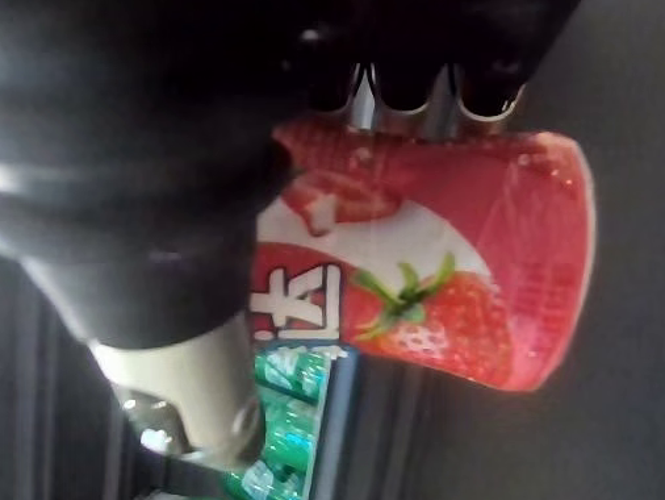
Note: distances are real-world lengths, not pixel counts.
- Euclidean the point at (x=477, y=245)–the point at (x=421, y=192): 0.016 m
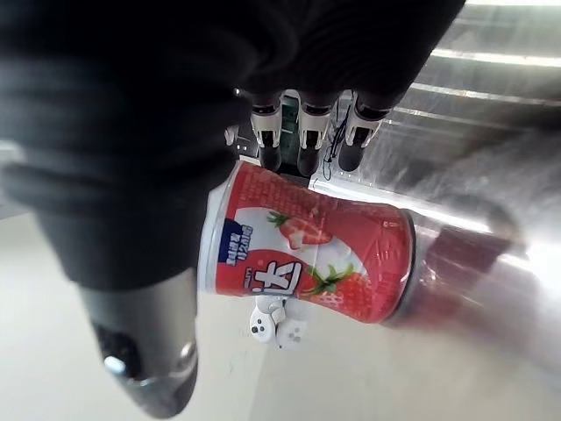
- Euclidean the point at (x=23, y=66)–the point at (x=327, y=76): 0.076 m
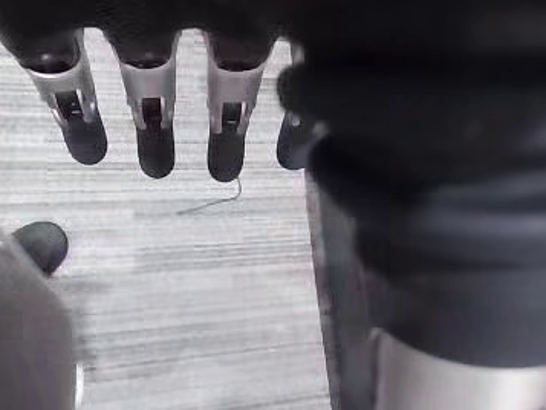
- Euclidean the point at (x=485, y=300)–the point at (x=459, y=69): 0.031 m
